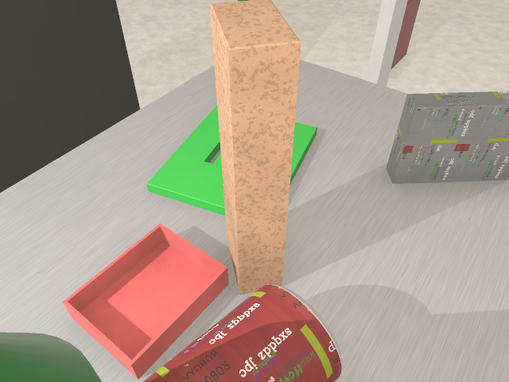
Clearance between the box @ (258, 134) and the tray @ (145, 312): 0.007 m
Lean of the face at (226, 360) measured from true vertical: 84°
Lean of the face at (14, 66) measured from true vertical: 0°
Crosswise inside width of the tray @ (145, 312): 0.072 m
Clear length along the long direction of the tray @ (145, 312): 0.093 m
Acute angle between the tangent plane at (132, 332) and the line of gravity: 90°
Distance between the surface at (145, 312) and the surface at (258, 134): 0.179 m
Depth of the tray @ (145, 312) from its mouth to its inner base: 0.021 m
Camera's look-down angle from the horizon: 44°
